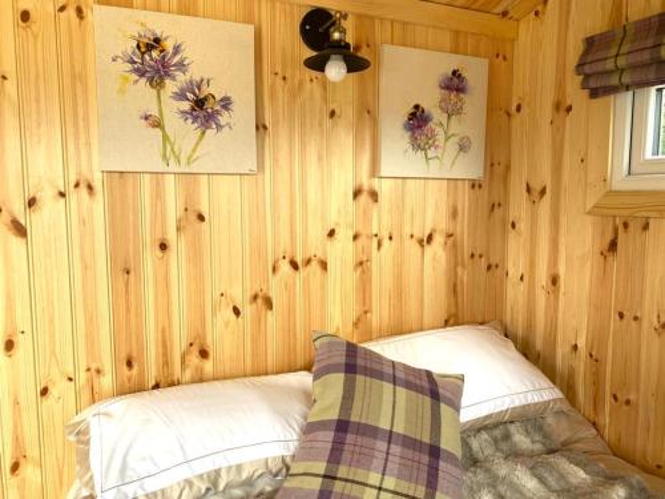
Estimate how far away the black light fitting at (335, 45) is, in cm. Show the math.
Edge pixels: (334, 10), (334, 81)
Actual size ~ 20.0 cm
Size in pixels = 81 - 10 = 71 px
Focal length ~ 500 px
Depth = focal length * actual size / size in pixels = 500 * 20.0 / 71 = 140.8 cm
